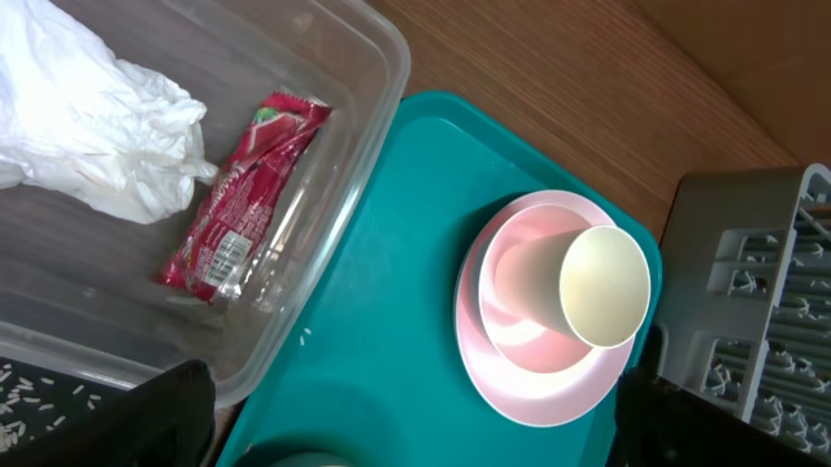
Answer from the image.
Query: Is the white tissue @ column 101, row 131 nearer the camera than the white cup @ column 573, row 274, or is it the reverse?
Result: white tissue
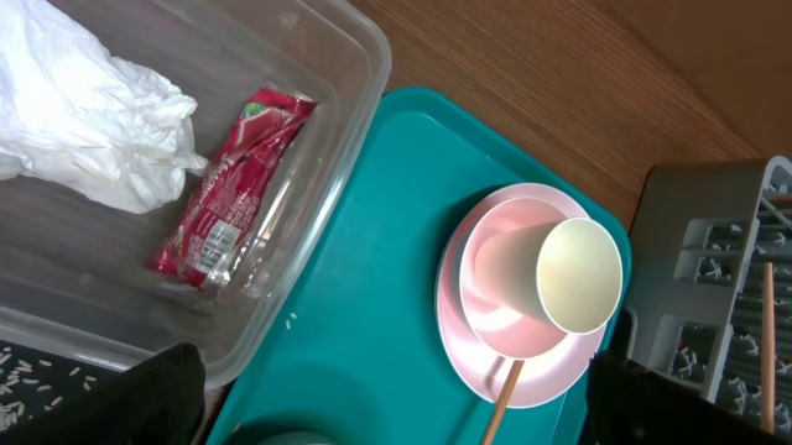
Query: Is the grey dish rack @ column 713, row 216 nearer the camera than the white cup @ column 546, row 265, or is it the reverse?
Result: white cup
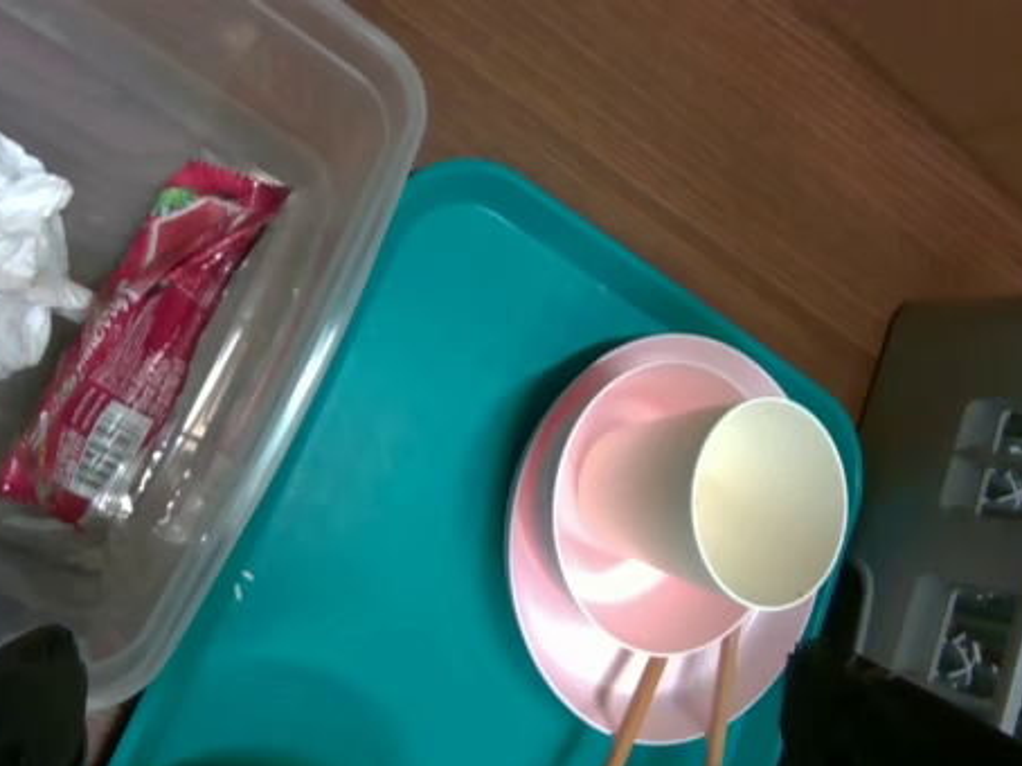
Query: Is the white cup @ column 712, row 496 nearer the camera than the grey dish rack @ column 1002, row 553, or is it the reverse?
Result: white cup
